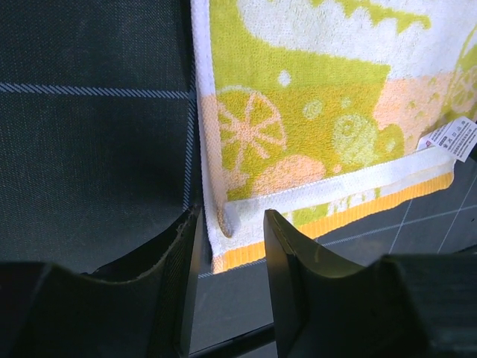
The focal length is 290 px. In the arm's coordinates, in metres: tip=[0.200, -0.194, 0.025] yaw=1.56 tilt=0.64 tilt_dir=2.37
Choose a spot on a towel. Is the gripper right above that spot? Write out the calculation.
Towel: pixel (322, 92)
Going straight down, the gripper lands at: (223, 206)
Offset right in the image ≈ 0.057 m
Offset up in the image ≈ 0.057 m
Image right, in the arm's axes = (cos(yaw), sin(yaw)) = (cos(1.56), sin(1.56)) = (0.011, 1.000)
Image up, in the arm's axes = (-sin(yaw), cos(yaw)) = (-1.000, 0.011)
Move = offset right × image right + offset up × image up = 0.057 × (0.011, 1.000) + 0.057 × (-1.000, 0.011) = (-0.056, 0.058) m
New position = tip + move = (0.200, -0.194) + (-0.056, 0.058) = (0.144, -0.136) m
Distance to move = √((-0.056)² + 0.058²) = 0.081 m
Lined up (within 0.02 m)? 0.081 ≥ 0.02, so no
